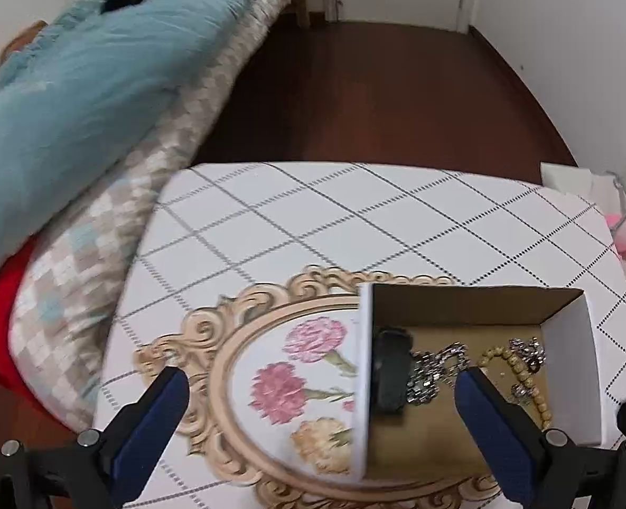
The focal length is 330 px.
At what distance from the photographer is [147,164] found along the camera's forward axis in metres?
0.373

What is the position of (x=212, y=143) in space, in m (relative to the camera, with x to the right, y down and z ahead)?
(-0.354, -0.393, 1.057)

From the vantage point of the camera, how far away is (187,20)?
15.72 inches

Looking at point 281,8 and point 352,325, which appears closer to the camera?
point 352,325

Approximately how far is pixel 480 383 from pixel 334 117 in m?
1.132

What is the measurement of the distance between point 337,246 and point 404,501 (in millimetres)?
221

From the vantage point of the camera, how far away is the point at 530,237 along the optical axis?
0.928 ft

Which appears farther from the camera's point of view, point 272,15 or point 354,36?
point 354,36

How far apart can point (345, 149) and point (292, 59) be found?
740 mm

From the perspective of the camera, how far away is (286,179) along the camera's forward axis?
0.337 m

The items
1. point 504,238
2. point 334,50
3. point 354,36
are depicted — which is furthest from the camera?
point 354,36

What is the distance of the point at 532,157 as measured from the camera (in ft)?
3.173

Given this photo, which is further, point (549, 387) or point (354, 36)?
point (354, 36)

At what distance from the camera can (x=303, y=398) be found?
0.737 ft

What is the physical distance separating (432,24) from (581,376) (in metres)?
2.184

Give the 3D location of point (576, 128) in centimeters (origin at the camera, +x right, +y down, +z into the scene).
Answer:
(91.6, -46.2, 79.2)

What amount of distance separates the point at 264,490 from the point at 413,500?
0.361ft

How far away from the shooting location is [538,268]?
264 millimetres

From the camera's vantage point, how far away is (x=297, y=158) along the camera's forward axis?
38.88 inches

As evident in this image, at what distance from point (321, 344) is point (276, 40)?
1.815m

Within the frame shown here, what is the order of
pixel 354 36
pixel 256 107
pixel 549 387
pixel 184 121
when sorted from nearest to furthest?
pixel 549 387, pixel 184 121, pixel 256 107, pixel 354 36

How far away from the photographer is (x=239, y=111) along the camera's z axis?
114.8 centimetres

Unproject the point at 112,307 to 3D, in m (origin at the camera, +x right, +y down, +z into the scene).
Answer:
(-0.226, 0.057, 0.311)
